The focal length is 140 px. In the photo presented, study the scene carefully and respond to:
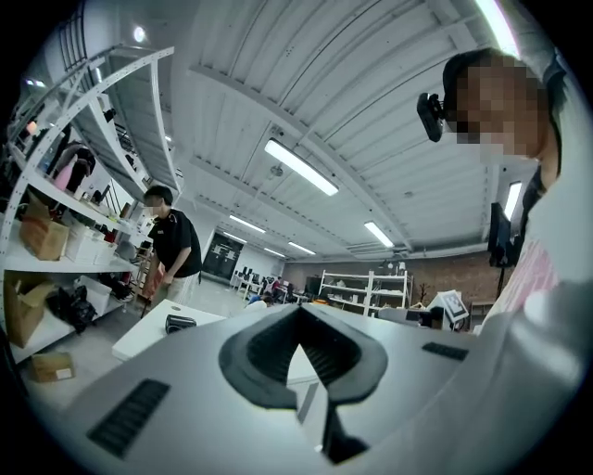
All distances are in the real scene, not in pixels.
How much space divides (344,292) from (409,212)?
10.507 ft

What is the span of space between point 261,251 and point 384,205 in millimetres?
4593

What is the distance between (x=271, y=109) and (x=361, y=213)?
8.270ft

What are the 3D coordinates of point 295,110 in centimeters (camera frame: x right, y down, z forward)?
(-3.1, -148.3, 131.6)

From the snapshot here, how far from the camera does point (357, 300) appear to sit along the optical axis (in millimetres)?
3830

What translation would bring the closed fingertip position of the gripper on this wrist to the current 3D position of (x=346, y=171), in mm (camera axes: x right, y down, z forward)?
(673, -950, 1651)

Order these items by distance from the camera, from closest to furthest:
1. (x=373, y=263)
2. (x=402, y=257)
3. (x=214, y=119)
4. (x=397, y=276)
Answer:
1. (x=214, y=119)
2. (x=397, y=276)
3. (x=402, y=257)
4. (x=373, y=263)

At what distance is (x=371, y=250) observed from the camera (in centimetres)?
385.9

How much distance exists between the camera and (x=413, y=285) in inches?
113.78

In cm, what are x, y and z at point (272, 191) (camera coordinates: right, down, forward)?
(-55.1, -98.8, 298.0)

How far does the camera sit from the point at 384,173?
70.29 inches

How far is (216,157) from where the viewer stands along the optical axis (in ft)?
7.547

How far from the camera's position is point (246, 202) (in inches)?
146.42

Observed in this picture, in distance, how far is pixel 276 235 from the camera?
4991 millimetres

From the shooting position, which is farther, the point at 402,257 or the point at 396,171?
the point at 402,257

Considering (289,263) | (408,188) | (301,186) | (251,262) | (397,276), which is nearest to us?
(408,188)

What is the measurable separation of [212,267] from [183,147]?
4.190m

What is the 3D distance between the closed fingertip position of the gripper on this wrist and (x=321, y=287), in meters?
5.284

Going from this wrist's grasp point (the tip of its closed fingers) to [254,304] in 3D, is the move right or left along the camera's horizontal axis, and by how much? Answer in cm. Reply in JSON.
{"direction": "left", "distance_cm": 80.3}

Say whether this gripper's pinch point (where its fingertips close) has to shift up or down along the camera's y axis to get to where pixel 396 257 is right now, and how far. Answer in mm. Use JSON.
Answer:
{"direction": "down", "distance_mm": 573}

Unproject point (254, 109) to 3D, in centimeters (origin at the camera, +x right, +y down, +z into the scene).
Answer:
(-48.4, -141.9, 119.1)

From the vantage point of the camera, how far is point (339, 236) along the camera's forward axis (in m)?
4.191

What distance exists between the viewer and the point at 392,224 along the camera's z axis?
2.492m

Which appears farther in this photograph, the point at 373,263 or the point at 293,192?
the point at 373,263

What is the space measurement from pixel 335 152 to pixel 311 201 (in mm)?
1322

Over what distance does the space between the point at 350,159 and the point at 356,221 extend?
67.64 inches

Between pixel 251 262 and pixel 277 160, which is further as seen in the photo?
pixel 251 262
